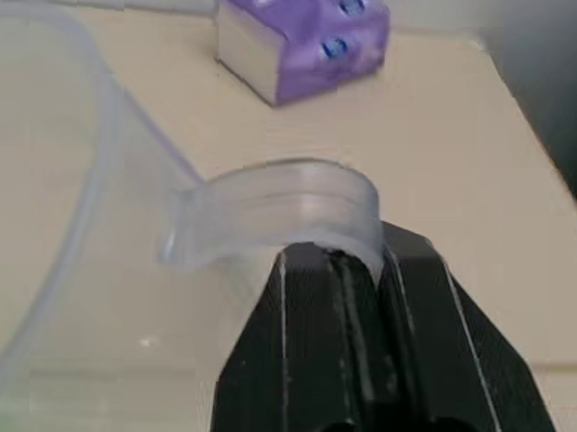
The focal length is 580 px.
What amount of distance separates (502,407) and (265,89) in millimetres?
443

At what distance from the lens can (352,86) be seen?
524 mm

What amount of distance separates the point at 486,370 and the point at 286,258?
0.03 m

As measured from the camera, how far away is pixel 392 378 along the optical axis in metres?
0.06

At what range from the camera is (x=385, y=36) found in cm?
51.2

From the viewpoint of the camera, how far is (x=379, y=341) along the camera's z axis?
6.5 centimetres

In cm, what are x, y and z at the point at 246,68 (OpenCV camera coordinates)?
(-3.5, -12.3, 49.2)

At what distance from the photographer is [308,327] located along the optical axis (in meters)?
0.06

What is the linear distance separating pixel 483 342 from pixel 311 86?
1.446 ft

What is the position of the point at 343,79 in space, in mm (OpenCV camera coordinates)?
(49, -119, 508)

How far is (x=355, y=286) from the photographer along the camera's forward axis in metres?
0.07

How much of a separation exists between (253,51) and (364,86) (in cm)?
11.1

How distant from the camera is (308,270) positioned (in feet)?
0.23

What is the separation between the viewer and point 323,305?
66 mm

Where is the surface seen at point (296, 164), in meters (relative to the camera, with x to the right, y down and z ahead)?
(0.001, -0.008, 0.087)

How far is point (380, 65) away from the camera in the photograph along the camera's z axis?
1.747ft
